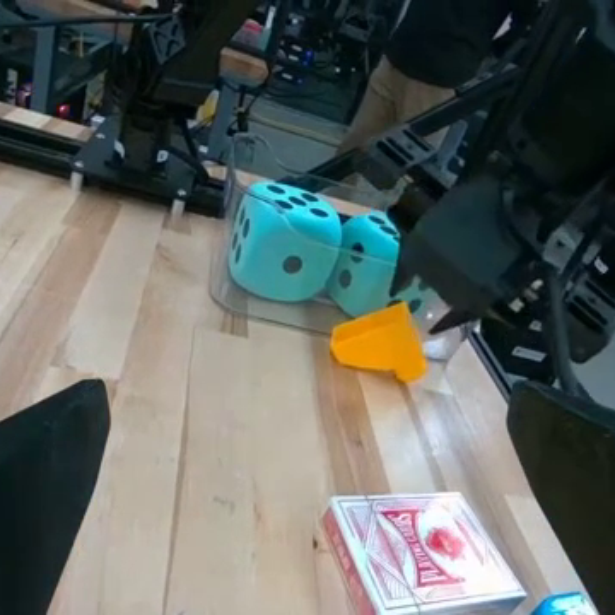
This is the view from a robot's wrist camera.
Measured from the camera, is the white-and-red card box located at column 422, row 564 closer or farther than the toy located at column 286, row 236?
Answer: closer
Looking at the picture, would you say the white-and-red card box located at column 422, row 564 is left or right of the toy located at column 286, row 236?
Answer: right
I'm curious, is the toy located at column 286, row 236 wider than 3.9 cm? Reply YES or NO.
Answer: YES
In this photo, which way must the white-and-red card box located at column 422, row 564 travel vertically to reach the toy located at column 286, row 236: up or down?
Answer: up
